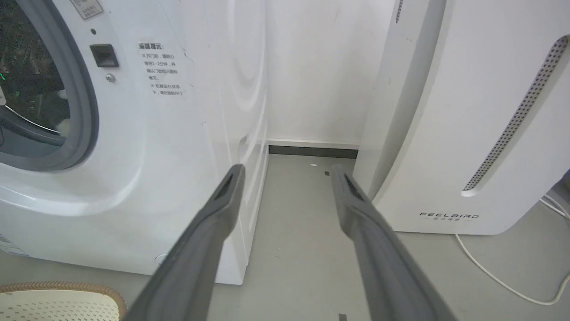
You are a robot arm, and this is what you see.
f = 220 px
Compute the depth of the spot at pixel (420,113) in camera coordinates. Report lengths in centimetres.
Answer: Around 37.8 centimetres.
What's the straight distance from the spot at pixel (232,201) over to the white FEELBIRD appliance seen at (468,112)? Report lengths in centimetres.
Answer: Around 43.8 centimetres, point to point.
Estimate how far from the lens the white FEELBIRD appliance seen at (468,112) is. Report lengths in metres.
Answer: It's roughly 0.359 metres from the lens.
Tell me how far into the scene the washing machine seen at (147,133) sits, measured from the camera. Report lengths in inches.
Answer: Its depth is about 9.6 inches.
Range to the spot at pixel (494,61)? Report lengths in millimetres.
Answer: The spot at pixel (494,61) sits about 310 millimetres away.
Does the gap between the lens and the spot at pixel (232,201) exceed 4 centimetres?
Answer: Yes
